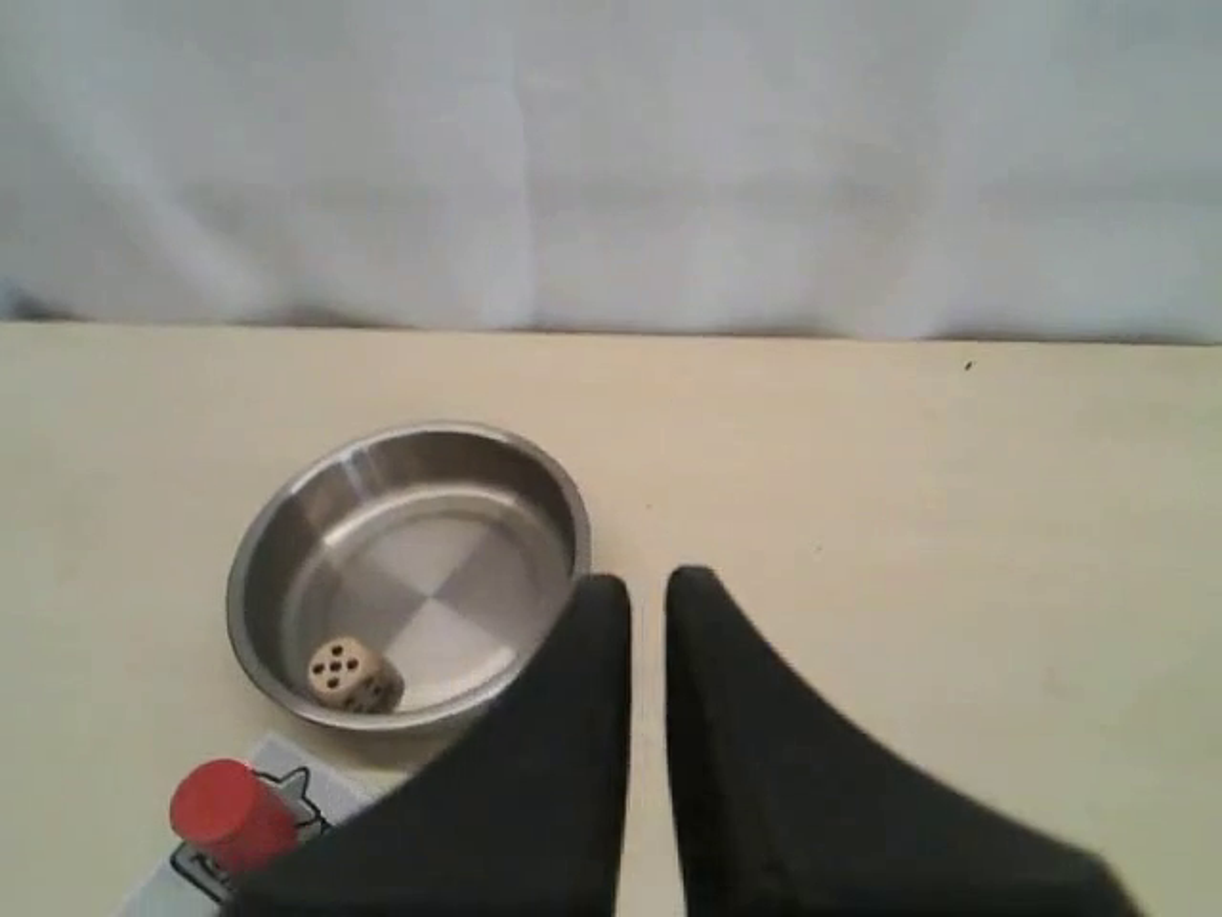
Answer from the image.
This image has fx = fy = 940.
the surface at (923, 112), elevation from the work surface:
16.0 centimetres
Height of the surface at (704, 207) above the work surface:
9.9 centimetres
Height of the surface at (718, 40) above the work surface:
20.2 centimetres
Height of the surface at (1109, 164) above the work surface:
12.8 centimetres
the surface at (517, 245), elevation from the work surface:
6.9 centimetres
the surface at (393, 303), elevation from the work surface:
1.6 centimetres
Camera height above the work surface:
42.8 centimetres
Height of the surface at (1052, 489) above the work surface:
0.0 centimetres
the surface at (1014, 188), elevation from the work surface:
11.3 centimetres
